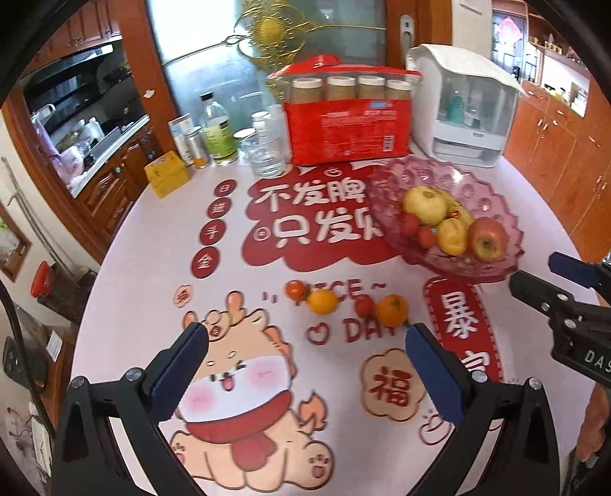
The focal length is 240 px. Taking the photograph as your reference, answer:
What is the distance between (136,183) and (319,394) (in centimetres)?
172.0

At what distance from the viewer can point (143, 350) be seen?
273 millimetres

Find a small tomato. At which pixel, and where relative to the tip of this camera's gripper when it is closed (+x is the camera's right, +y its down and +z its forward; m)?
[296, 288], offset (-0.010, 0.002, 0.159)

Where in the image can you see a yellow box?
(166,174)

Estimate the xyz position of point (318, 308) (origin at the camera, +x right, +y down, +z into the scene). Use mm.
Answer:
(17, 58, 272)

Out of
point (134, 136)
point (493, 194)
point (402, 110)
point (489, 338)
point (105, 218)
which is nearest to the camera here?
point (489, 338)

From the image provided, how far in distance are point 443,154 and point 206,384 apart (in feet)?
2.17

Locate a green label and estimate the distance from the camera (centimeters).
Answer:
(217, 132), 46.9 centimeters

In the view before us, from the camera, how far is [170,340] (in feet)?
0.93

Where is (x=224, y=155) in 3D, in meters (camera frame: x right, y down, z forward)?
(-0.199, -0.258, 0.525)

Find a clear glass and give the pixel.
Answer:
(265, 154)

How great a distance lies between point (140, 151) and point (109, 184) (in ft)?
1.44

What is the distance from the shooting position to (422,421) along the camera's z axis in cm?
19.2

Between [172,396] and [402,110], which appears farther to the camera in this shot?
[402,110]

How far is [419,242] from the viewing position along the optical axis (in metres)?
0.32

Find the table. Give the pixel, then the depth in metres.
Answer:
(126, 244), 0.421 metres

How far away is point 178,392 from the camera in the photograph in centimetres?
7.3

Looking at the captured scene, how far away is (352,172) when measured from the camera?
46.5 centimetres

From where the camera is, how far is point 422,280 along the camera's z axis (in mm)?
301

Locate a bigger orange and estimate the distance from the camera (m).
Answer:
(392,309), 0.248 m

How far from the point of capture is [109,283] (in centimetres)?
35.8

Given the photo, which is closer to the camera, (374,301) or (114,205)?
(374,301)

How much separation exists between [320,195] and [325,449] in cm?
40.2
